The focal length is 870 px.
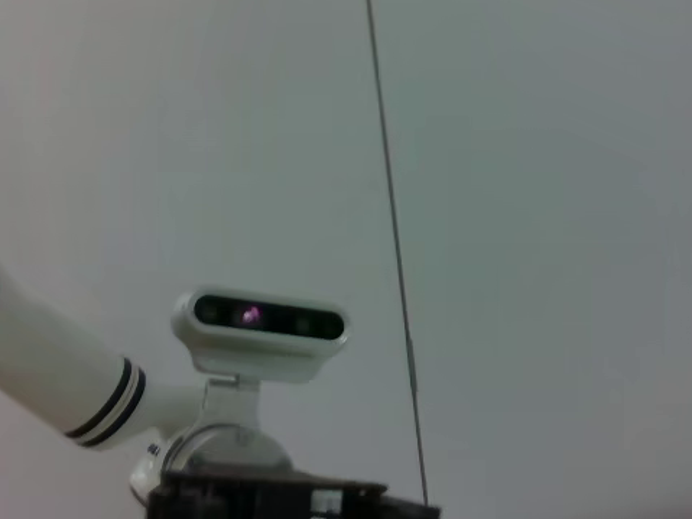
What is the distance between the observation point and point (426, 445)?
2.554 feet

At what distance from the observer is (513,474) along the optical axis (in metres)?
0.790

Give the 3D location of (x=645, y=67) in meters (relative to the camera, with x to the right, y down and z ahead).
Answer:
(0.272, -0.175, 0.785)

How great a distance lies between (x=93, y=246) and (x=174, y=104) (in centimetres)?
13.6

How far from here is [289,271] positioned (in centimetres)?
75.8

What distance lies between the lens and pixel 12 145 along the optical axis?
2.390 ft

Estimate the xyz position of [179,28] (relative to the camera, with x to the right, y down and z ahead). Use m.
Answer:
(-0.138, -0.193, 0.738)

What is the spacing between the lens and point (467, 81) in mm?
767

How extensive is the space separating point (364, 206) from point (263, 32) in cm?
17.0

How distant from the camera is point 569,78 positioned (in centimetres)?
77.8

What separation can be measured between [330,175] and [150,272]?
0.172 m

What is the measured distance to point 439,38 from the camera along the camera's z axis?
0.762 m

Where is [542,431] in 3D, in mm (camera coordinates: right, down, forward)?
(179, 156, 792)

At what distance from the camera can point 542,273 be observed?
0.785 m

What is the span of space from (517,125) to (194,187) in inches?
11.39

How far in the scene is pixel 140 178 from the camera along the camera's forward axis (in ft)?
2.432

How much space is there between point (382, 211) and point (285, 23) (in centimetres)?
18.0

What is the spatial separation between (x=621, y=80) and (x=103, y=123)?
0.456 meters
